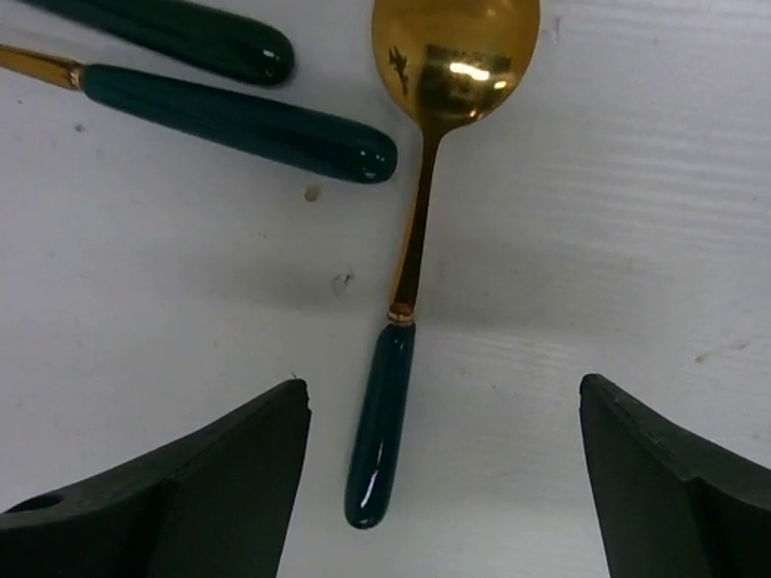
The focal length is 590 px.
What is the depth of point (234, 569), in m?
0.099
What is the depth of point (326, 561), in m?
0.220
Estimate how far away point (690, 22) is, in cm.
13.8
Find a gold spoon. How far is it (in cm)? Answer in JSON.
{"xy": [456, 17], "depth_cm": 13.2}
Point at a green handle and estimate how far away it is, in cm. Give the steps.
Position in the image: (329, 145)
Edge pixels: (79, 83), (395, 162)
Size in the image = √((395 - 79)² + (162 - 83)²) = 326 px
Real size ≈ 8.3 cm
Depth = focal length × real size / size in the image = 590 × 8.3 / 326 = 15.0 cm
